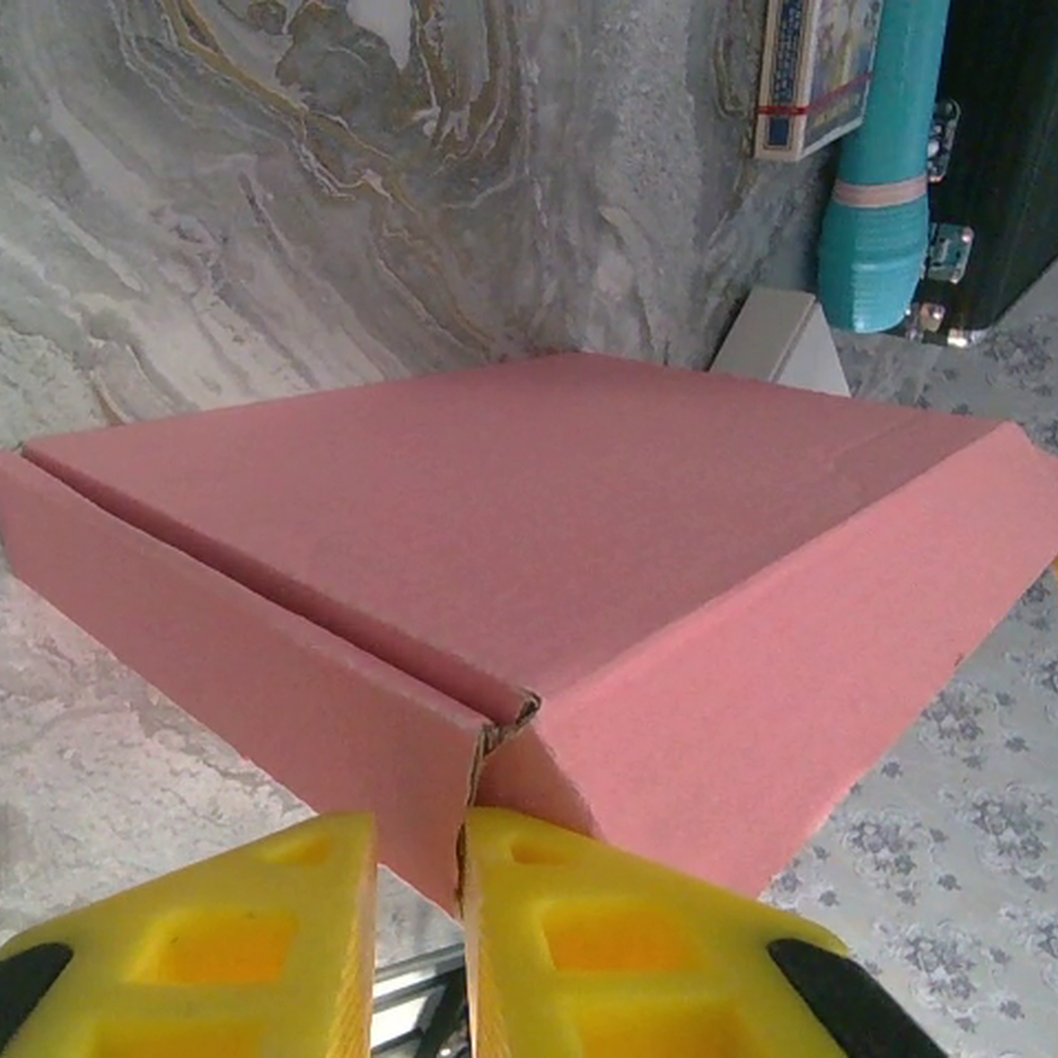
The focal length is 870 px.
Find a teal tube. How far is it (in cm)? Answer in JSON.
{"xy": [878, 214], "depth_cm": 37.3}
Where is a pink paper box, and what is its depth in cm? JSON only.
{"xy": [633, 605], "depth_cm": 11.1}
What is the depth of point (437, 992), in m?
0.416
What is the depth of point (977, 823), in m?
0.628
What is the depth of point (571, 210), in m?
0.271
